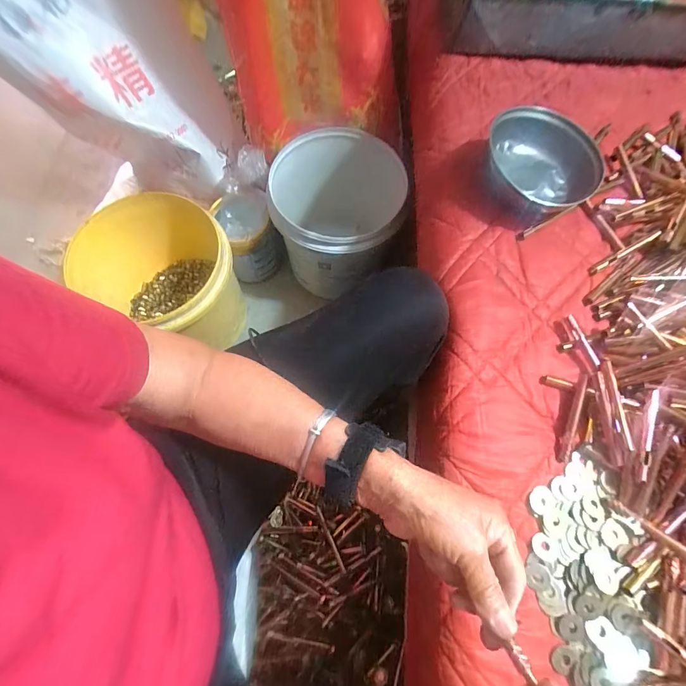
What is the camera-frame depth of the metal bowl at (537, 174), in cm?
43.2
